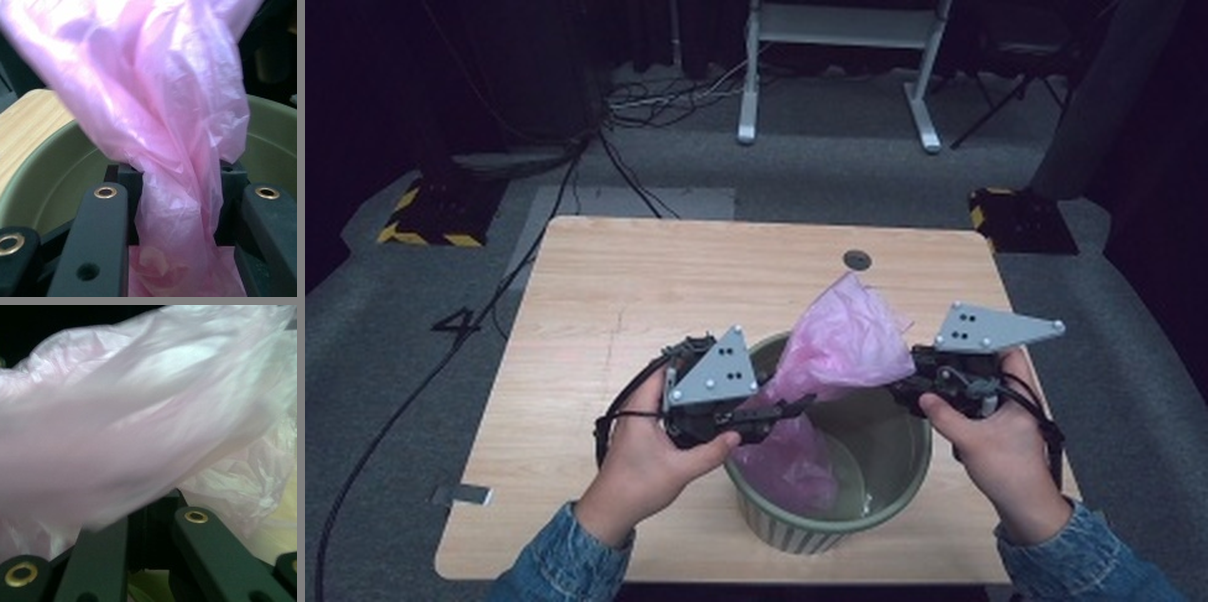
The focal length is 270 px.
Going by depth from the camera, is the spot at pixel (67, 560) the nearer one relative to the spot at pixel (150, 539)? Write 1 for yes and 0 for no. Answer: 1
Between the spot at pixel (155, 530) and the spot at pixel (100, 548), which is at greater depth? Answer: the spot at pixel (155, 530)
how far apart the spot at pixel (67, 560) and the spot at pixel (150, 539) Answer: approx. 2.8 cm
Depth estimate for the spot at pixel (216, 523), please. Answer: approx. 6.9 cm
